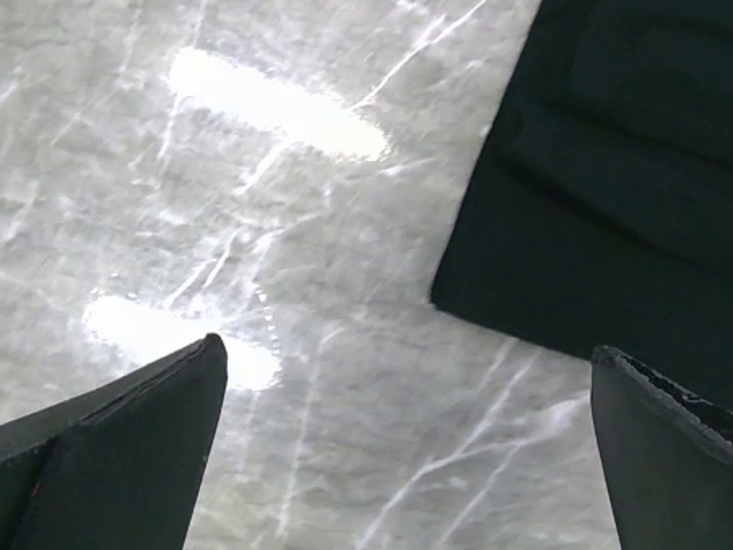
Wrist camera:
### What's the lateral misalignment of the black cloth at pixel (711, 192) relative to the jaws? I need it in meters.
Right 0.127 meters.

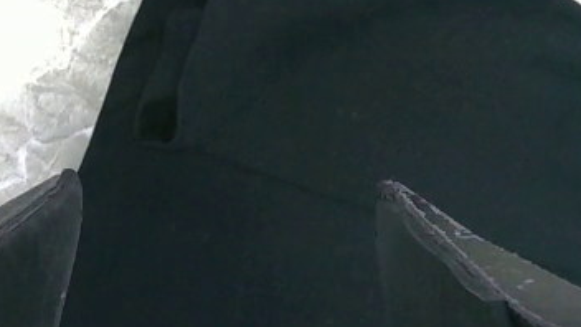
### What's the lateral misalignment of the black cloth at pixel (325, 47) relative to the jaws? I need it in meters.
Right 0.037 meters.

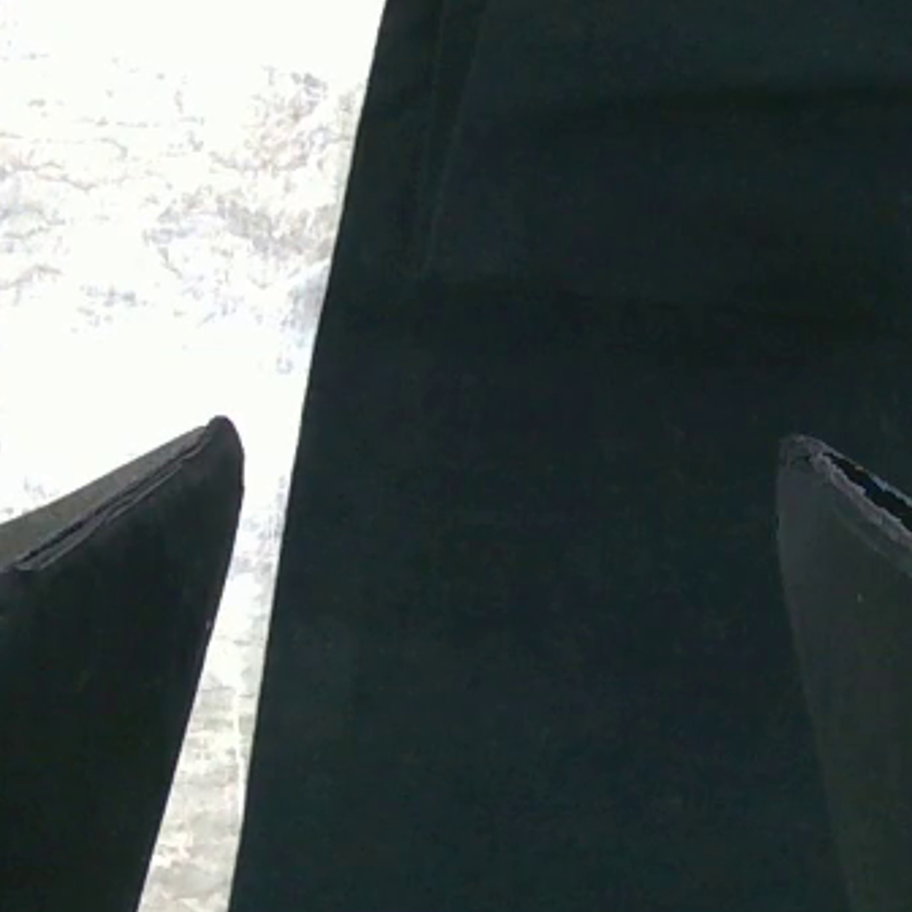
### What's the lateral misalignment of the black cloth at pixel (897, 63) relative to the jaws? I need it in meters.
Right 0.079 meters.

